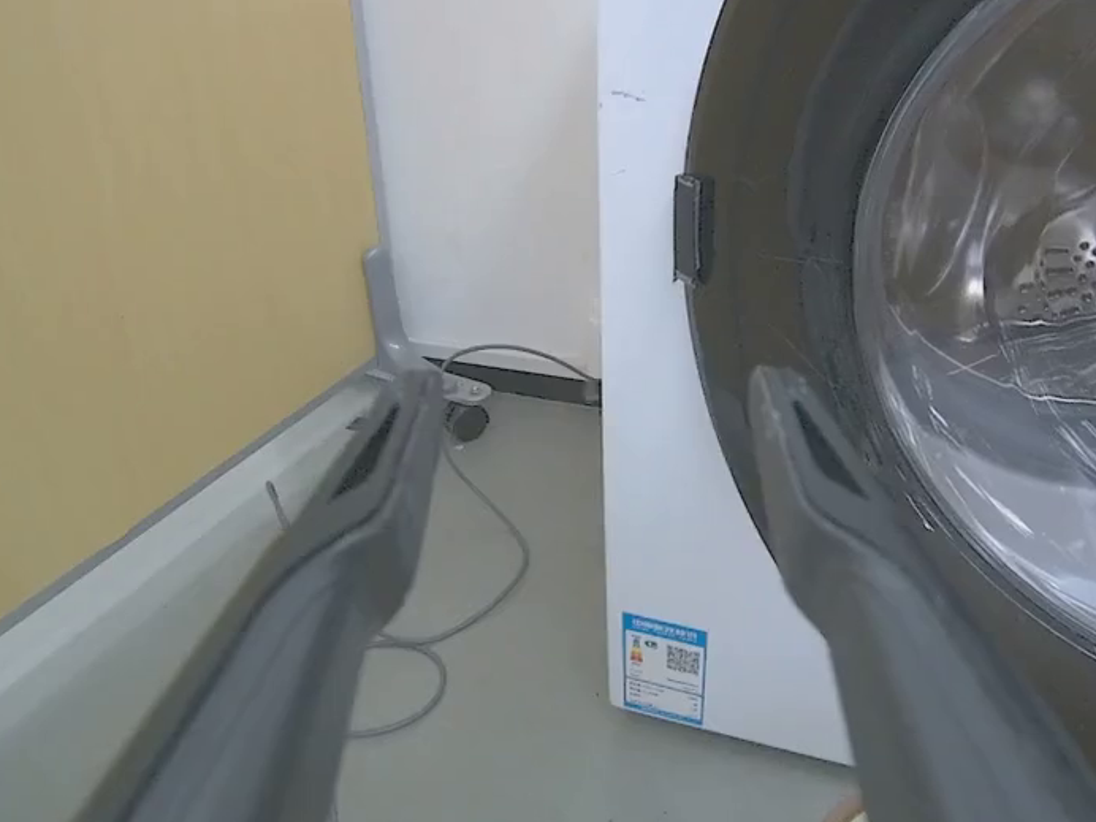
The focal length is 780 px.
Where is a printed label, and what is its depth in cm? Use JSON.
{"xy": [658, 645], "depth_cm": 62.1}
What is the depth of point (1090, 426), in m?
0.465
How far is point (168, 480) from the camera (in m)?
0.881
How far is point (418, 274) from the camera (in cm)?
120.7
